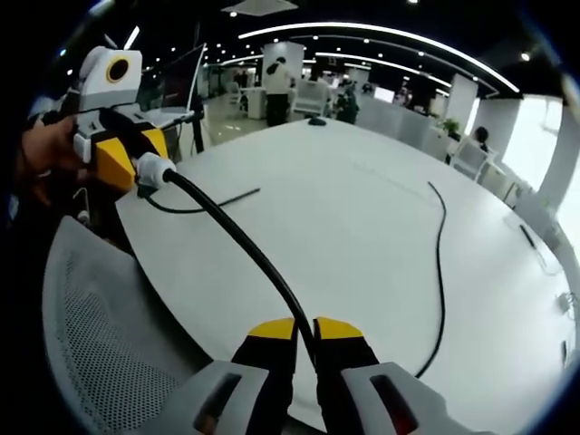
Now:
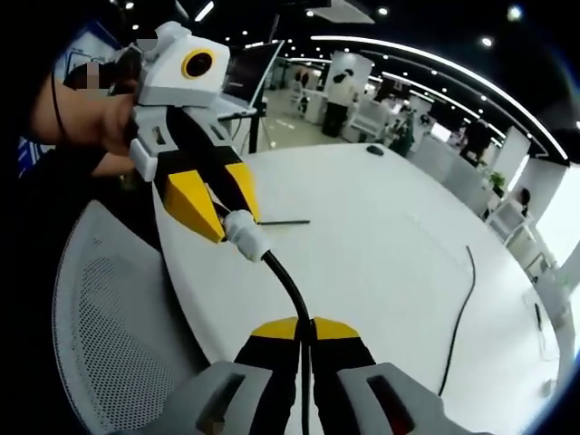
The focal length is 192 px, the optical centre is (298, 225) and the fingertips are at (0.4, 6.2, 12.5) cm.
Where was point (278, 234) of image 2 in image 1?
[232, 208]
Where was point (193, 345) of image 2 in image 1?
[185, 340]
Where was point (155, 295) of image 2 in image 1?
[137, 297]
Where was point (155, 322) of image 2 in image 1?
[140, 319]
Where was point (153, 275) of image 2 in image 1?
[131, 279]
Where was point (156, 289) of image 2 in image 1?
[136, 291]
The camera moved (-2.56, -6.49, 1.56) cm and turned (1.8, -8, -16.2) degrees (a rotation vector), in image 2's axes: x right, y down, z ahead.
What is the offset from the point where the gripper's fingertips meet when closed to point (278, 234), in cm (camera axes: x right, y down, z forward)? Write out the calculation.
In image 1: (232, 208)
Lens distortion: small
Without the rotation = (232, 208) rotated by (-1.8, 8, 16.2) degrees = (267, 201)
Parallax in y = 201 - 234 = -33 px
Pixels from centre = 201 - 225 = -24 px
Depth = (focal length * move down - pixels from centre * move ahead) / parallax = (192 * (-6.49) - (-24) * 1.56) / (-33) = (-1246.08 - (-37.44)) / (-33) = -1208.64 / (-33) = 36.6 cm
Right of the camera = (x - centre x) * depth / focal length = (278 - 298) * 36.6 / 192 = -3.8 cm
Down from the camera = (y - centre y) * depth / focal length = (234 - 225) * 36.6 / 192 = 1.7 cm
Offset = (right, down, depth) - fingertips = (-3.8, 1.7, 36.6) - (0.4, 6.2, 12.5) = (-4.2, -4.5, 24.1) cm
Between the fingers? no
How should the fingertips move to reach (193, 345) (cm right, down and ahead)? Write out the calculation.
In image 1: (185, 340)
Lens distortion: too large to triangulate
Depth ~ 19.5 cm
Right of the camera ~ -14.3 cm
Down from the camera ~ 16.5 cm
Offset = (right, down, depth) - fingertips = (-14.3, 16.5, 19.5) - (0.4, 6.2, 12.5) = (-14.7, 10.3, 7.0) cm
Between the fingers? no
